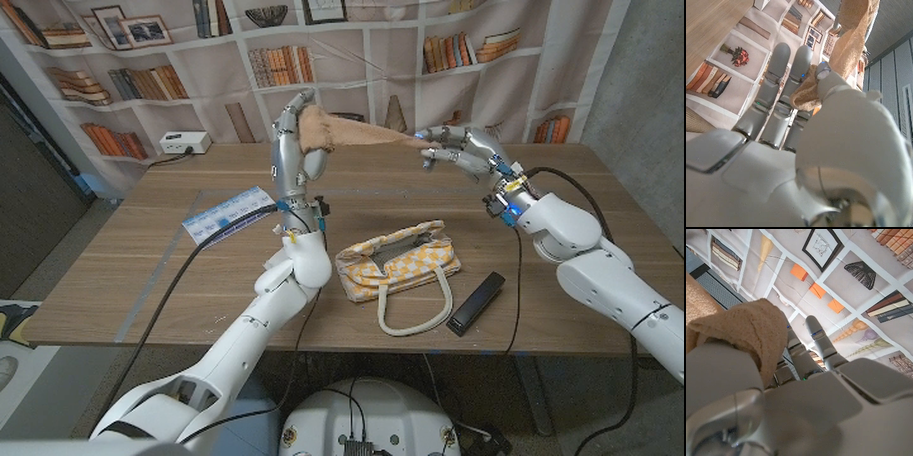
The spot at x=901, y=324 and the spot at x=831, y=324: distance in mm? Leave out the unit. 232
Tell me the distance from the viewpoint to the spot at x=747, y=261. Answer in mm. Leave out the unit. 610
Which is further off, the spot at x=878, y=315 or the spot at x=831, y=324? spot at x=831, y=324
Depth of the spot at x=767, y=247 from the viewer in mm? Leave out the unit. 532
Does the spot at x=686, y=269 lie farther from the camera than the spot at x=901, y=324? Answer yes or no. yes
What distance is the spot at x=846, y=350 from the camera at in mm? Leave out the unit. 746
